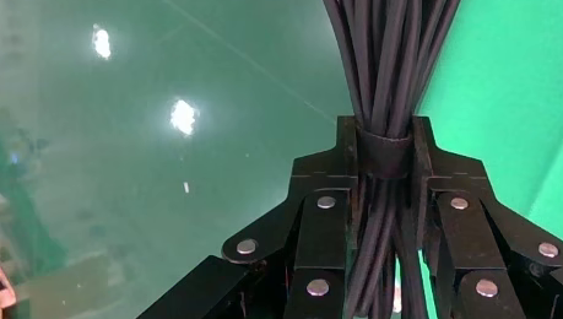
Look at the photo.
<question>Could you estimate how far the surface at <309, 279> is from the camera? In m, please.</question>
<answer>roughly 0.099 metres</answer>
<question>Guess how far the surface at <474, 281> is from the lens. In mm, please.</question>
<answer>roughly 93 millimetres</answer>
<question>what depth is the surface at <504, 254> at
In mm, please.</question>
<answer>roughly 108 millimetres</answer>
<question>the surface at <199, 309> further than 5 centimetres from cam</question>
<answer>yes</answer>
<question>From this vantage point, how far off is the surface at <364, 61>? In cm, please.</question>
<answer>roughly 14.5 centimetres</answer>
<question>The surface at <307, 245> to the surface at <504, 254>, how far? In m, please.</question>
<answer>roughly 0.041 metres</answer>
